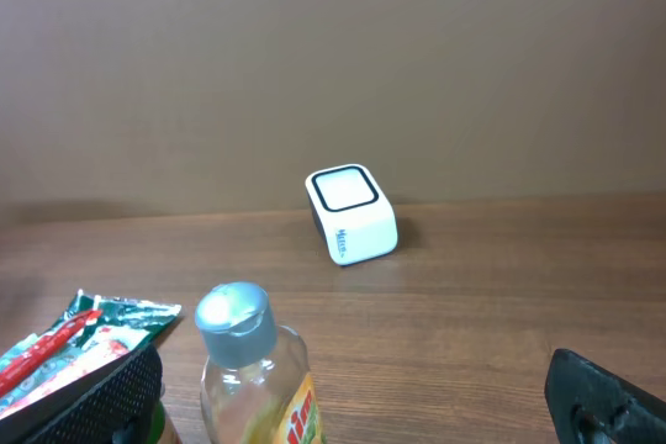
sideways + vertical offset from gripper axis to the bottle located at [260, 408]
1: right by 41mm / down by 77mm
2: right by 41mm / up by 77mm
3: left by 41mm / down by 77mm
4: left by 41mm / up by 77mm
3
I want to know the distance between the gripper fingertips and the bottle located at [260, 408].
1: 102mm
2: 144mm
1
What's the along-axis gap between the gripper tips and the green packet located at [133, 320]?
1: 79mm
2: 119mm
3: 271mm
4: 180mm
3
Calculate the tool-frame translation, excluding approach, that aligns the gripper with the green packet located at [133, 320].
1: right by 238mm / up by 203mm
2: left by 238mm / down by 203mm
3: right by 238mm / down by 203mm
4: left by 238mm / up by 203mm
2
